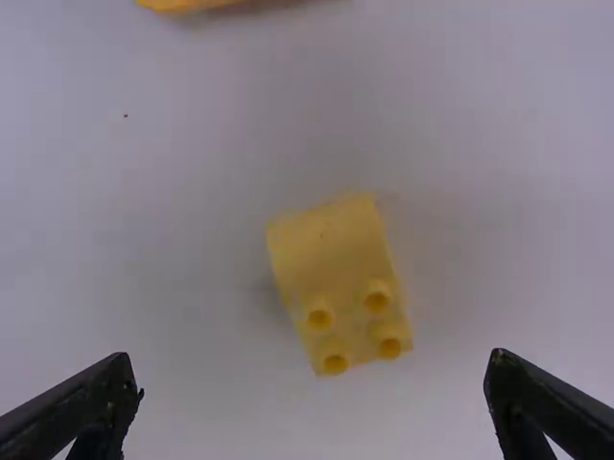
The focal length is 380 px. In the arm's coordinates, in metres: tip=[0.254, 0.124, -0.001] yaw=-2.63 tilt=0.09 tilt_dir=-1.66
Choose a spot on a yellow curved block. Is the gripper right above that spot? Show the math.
Yellow curved block: pixel (331, 249)
Where the gripper would land: (308, 342)
Error right in the picture: about 0.007 m
Error up in the picture: about 0.026 m
Picture right, in the arm's axes = (cos(yaw), sin(yaw)) = (cos(-2.63), sin(-2.63)) = (-0.872, -0.490)
Picture up, in the arm's axes = (-sin(yaw), cos(yaw)) = (0.490, -0.872)
Move = error right * picture right + error up * picture up = 0.007 * (-0.872, -0.490) + 0.026 * (0.490, -0.872) = (0.007, -0.026) m
Target = tip + move = (0.254, 0.124) + (0.007, -0.026) = (0.261, 0.098) m
Distance to move = sqrt(0.007^2 + (-0.026)^2) = 0.027 m
Lined up (within 0.02 m)? 0.027 >= 0.02, so no
